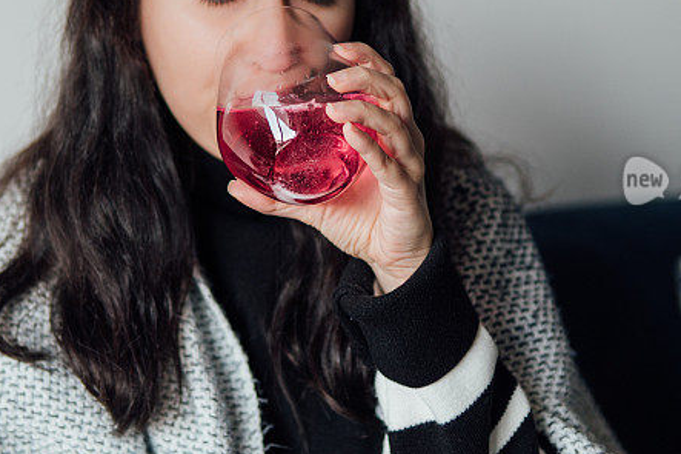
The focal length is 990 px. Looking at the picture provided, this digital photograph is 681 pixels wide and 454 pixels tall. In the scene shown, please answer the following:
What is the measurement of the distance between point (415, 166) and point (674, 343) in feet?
2.57

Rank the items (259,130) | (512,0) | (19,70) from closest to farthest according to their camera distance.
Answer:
(259,130), (19,70), (512,0)

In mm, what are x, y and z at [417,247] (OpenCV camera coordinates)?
(72, 19, 932)

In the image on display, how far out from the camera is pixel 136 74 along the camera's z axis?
1.11 metres

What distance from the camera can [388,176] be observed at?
859 mm

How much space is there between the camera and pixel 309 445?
111 centimetres

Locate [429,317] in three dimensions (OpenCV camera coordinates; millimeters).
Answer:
(81, 82, 910)

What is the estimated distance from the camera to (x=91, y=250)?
107 cm

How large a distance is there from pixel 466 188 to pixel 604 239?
371mm

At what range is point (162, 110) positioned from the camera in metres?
1.15

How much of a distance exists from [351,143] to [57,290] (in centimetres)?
43

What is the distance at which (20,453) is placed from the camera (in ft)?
3.29

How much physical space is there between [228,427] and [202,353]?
0.08 m

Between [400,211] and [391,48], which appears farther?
[391,48]

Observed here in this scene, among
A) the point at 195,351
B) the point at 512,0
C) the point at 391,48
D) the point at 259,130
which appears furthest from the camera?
the point at 512,0

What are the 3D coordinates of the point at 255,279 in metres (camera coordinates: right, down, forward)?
(-0.10, 0.06, 1.14)

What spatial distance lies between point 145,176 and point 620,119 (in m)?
1.14

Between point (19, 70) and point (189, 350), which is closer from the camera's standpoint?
point (189, 350)

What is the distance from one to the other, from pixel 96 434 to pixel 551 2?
120 cm

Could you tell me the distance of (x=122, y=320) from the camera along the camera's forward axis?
104 cm

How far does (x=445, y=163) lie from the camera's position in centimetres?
124

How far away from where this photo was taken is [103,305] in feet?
3.46

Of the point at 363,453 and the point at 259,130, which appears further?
the point at 363,453
